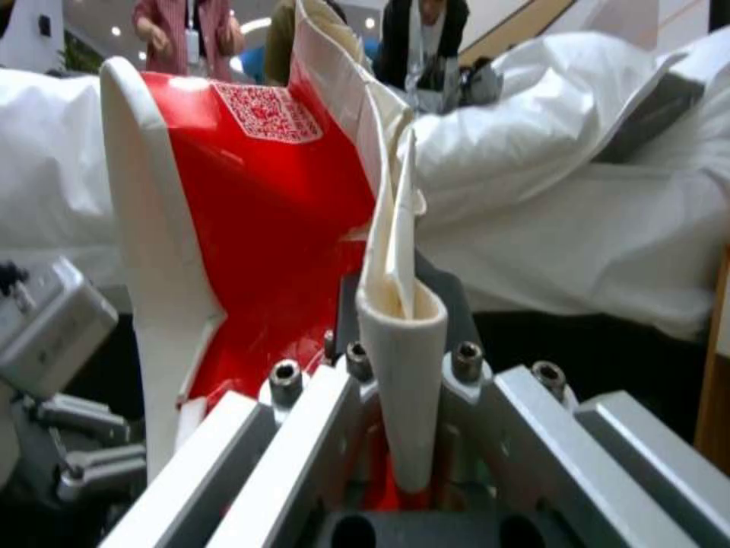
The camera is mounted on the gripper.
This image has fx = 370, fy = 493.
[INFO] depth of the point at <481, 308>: 61.6 cm
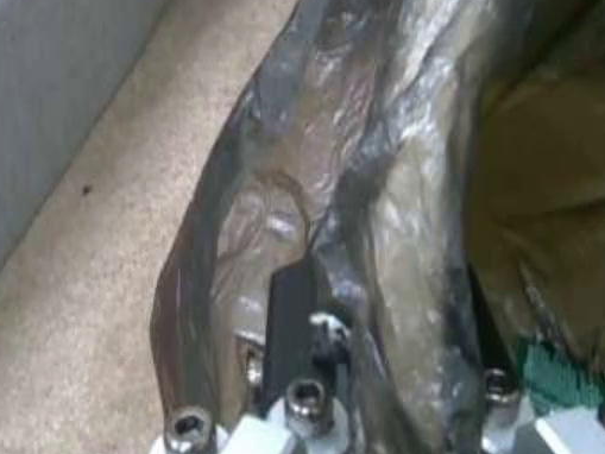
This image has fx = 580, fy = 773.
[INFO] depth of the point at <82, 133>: 64.3 cm
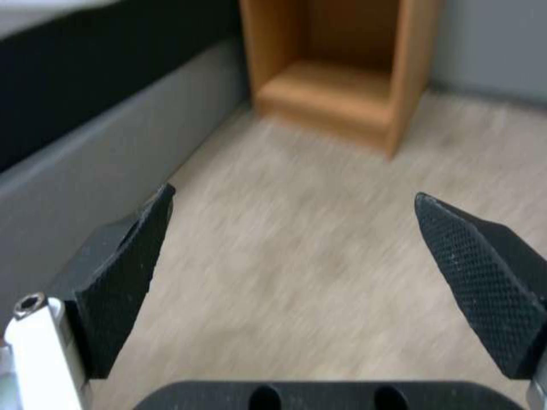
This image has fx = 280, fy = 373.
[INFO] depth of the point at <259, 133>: 73.5 cm
